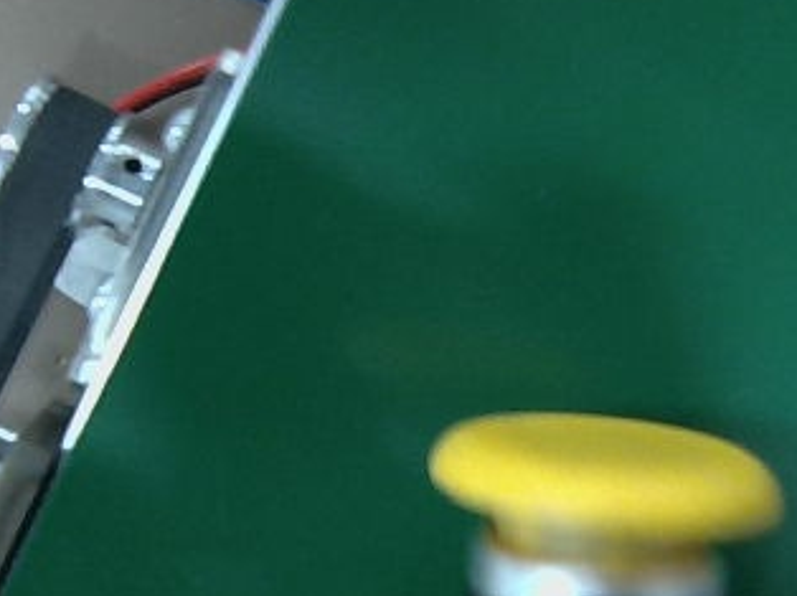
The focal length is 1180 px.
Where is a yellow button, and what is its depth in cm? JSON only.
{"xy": [620, 483], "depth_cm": 14.1}
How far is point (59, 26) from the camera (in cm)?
20.7
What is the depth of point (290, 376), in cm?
15.4
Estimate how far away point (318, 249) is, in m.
0.151
